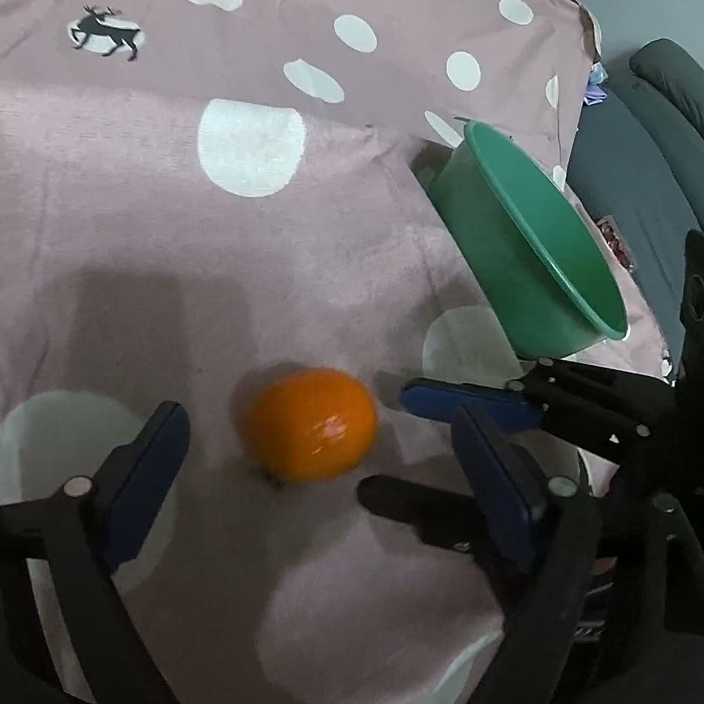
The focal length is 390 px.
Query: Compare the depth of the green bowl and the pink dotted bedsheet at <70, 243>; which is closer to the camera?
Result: the pink dotted bedsheet
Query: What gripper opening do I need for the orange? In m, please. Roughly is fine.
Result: roughly 0.05 m
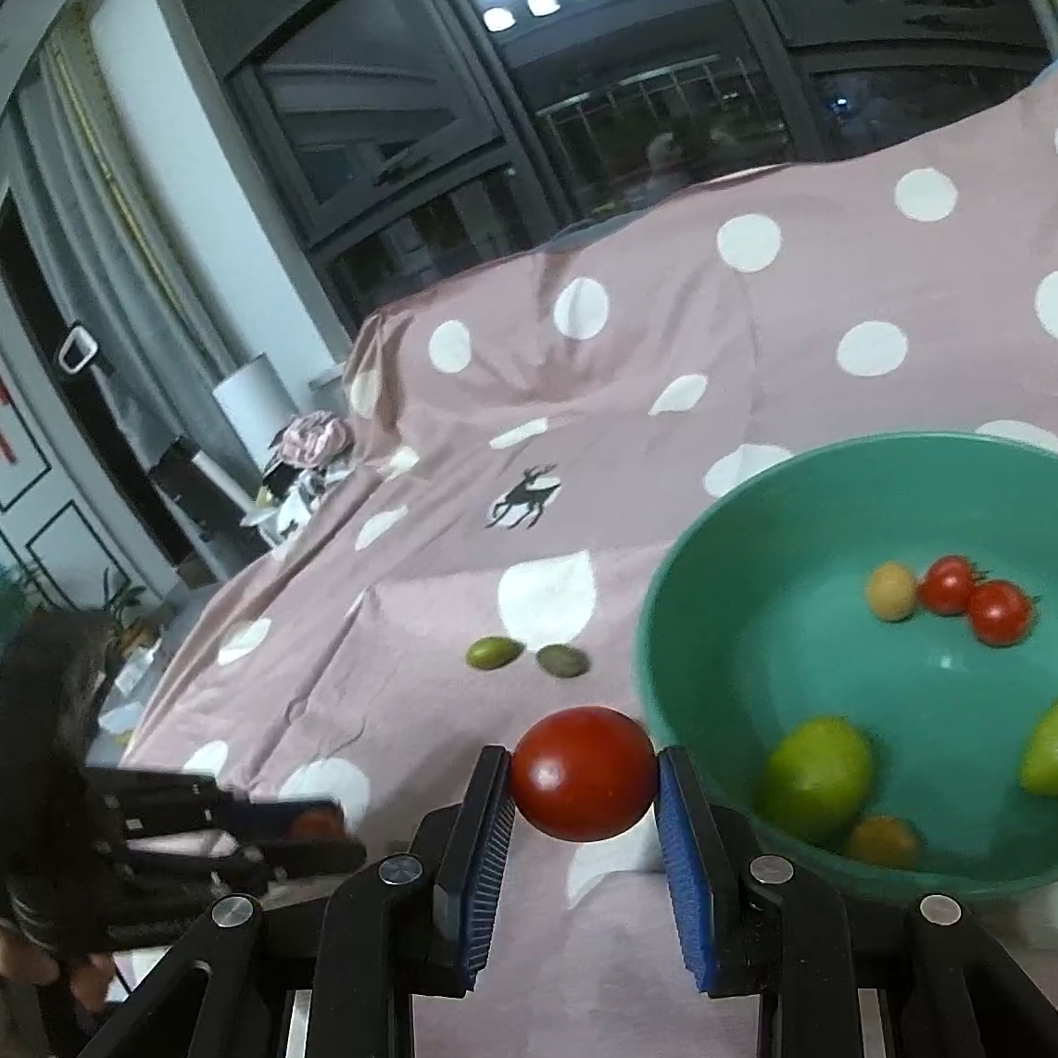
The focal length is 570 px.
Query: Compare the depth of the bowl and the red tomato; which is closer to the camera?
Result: the red tomato
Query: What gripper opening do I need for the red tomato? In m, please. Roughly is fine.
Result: roughly 0.03 m
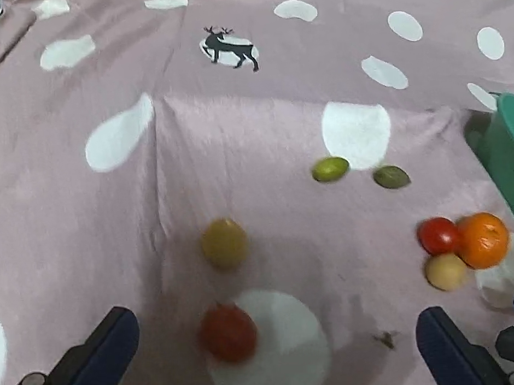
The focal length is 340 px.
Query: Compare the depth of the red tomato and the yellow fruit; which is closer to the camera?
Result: the red tomato
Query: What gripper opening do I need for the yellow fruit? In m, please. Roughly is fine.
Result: roughly 0.03 m
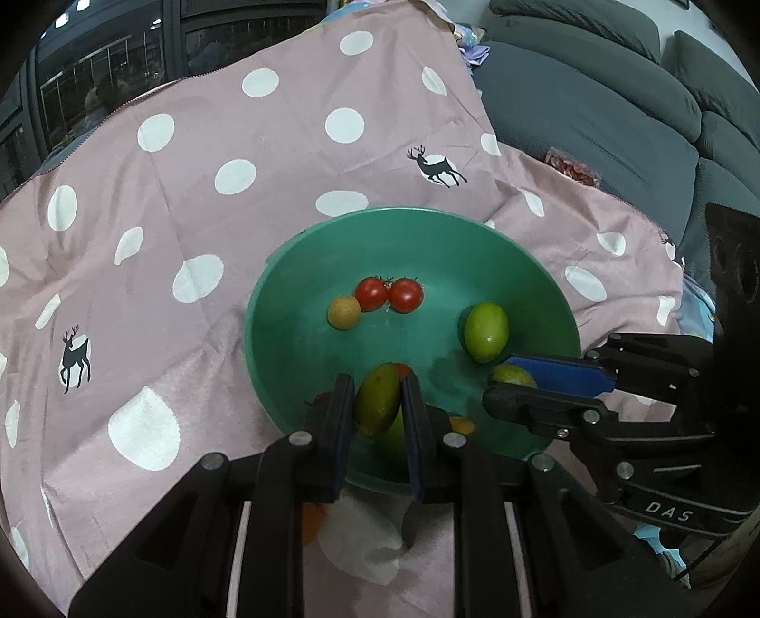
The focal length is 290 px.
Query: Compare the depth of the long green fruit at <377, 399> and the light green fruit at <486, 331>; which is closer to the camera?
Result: the long green fruit
